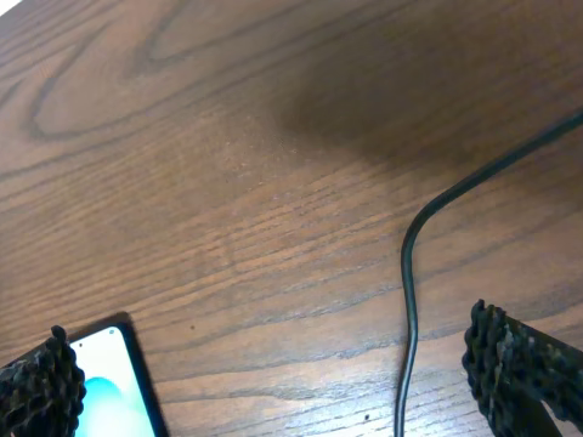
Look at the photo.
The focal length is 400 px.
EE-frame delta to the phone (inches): left by 3.5, then down by 5.8, then forward by 4.1
